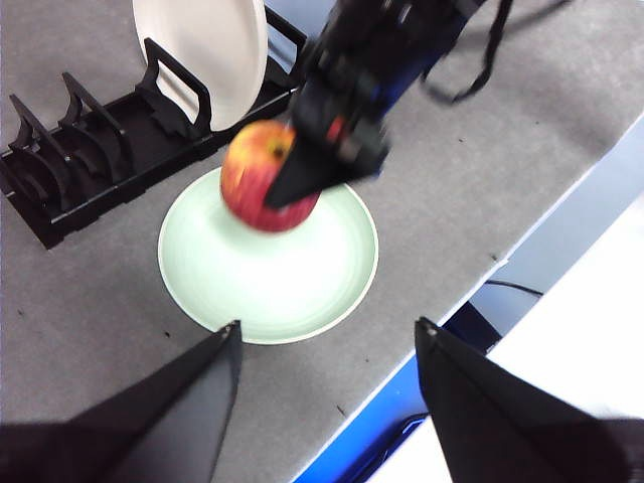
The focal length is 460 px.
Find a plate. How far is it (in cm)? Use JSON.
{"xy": [267, 257], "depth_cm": 43.8}
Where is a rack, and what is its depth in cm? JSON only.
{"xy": [102, 152], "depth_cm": 45.9}
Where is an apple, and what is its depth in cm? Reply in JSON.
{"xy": [264, 181], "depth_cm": 29.5}
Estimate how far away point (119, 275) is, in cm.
42.0
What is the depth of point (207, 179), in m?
0.454
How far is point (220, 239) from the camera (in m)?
0.444
